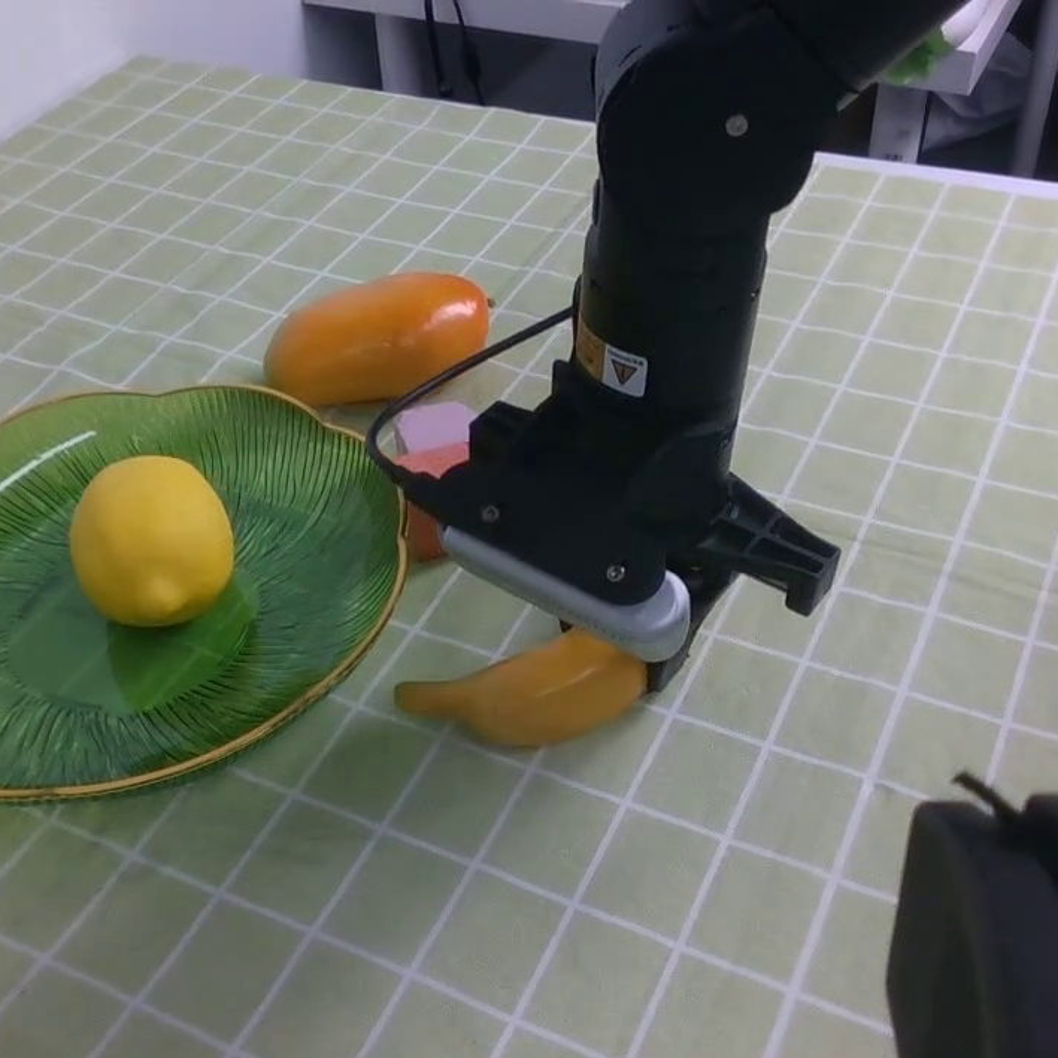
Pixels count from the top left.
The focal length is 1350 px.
Q: the lemon, width
A: about 65 millimeters
Q: How far back from the lens is the lemon?
A: about 537 millimeters
